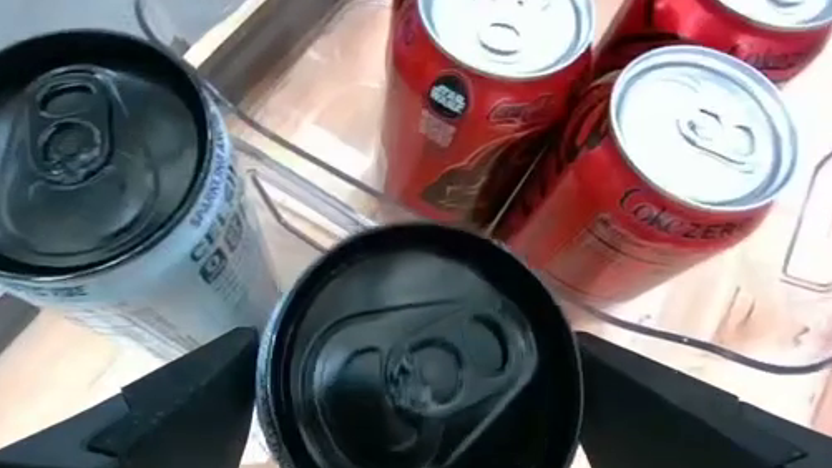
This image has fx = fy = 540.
[request] the red can at <660, 178>, width
A rough figure will do. Tell me briefly.
[reply] Approximately 60 mm.
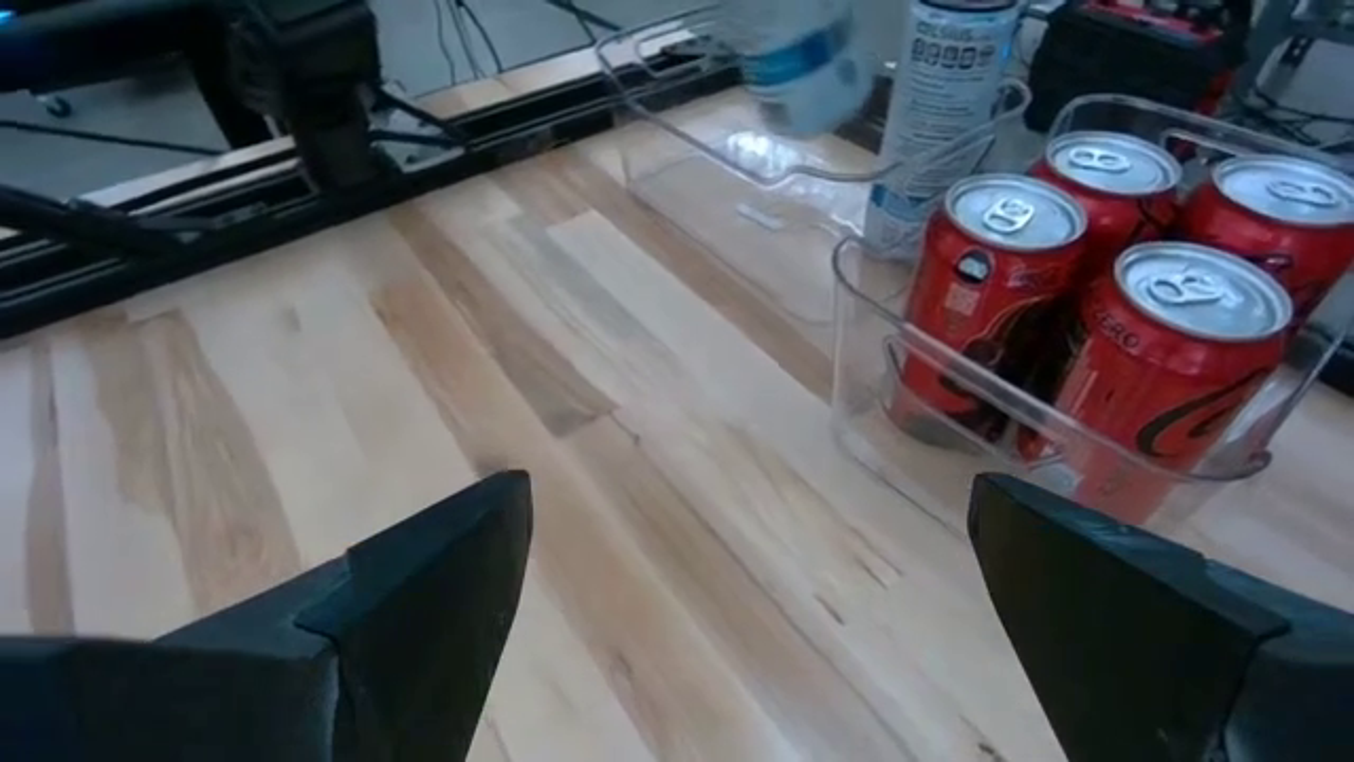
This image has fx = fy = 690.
[request] the red soda can at <1187, 318>, width
A rough figure will do. Tell me briefly.
[reply] Approximately 64 mm.
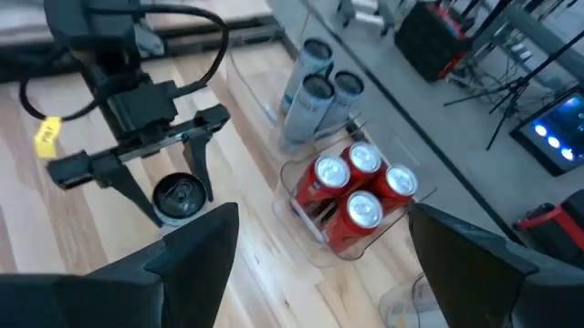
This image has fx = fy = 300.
[request] the silver soda can at <315, 94>, width
A rough figure will do. Tell me briefly.
[reply] Approximately 53 mm.
